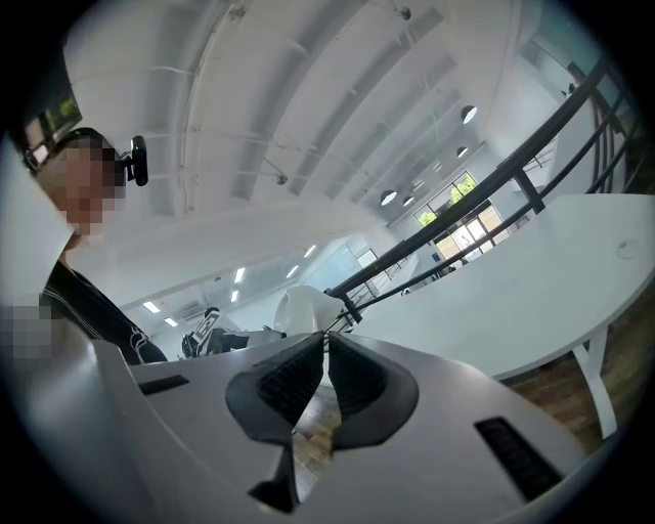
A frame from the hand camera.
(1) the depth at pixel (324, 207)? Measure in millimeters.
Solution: Along the camera's viewing axis, pixel (324, 207) is 6361 mm out.
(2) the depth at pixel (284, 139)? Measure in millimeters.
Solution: Along the camera's viewing axis, pixel (284, 139) is 3213 mm out.
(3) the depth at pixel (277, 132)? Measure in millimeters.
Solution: Along the camera's viewing axis, pixel (277, 132) is 2772 mm out.
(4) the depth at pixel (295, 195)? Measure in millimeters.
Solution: Along the camera's viewing axis, pixel (295, 195) is 5388 mm out.
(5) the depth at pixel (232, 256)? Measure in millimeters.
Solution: Along the camera's viewing axis, pixel (232, 256) is 3464 mm out.
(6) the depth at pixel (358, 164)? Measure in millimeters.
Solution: Along the camera's viewing axis, pixel (358, 164) is 5491 mm out.
